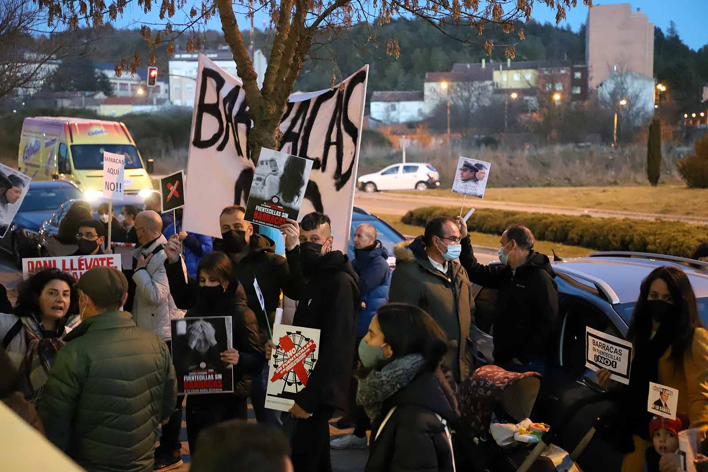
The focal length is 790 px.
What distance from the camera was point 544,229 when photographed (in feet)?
65.7

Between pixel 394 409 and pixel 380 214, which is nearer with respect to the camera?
pixel 394 409

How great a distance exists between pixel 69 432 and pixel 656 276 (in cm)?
317

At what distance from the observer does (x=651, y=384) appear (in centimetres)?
412

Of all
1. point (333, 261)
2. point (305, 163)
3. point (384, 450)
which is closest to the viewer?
point (384, 450)

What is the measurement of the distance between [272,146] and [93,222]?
172 cm

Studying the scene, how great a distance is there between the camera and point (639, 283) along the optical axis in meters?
5.58

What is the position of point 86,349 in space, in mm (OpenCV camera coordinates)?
(-1215, 515, 3615)

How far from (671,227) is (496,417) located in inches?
508

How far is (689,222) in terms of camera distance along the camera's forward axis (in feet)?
72.0

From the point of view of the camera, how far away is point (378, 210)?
3058 centimetres

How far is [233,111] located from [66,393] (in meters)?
4.21

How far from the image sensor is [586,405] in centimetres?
503

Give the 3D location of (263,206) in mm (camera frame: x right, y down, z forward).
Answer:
(-705, -228, 6195)

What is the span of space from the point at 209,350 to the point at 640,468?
255cm

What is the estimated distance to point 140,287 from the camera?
5953 millimetres

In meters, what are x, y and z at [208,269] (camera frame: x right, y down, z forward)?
(-0.91, 0.21, 5.00)

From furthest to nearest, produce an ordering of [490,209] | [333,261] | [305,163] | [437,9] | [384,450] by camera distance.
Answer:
[490,209] → [437,9] → [305,163] → [333,261] → [384,450]

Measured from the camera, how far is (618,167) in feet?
149

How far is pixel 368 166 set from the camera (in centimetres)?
5888

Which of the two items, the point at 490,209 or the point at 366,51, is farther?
the point at 490,209

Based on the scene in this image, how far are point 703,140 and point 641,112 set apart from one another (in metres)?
51.2

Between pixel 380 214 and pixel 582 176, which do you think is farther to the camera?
pixel 582 176
